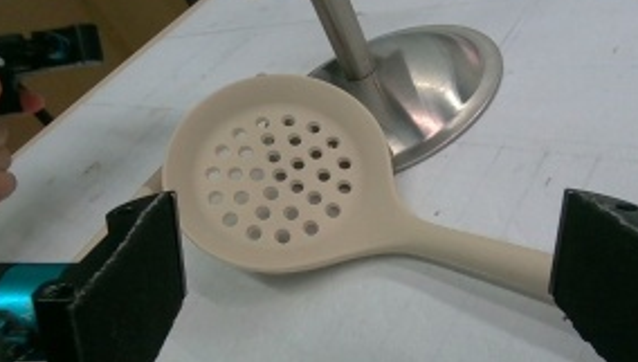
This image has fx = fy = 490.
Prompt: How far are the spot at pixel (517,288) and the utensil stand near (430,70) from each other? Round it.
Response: 14 cm

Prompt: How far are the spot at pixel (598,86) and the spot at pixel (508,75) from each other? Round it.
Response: 4 cm

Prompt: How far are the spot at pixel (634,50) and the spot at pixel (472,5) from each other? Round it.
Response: 12 cm

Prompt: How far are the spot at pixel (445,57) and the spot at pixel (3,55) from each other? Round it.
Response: 25 cm

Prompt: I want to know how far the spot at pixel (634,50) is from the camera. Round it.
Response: 22 cm

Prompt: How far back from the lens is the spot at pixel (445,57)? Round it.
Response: 27 cm

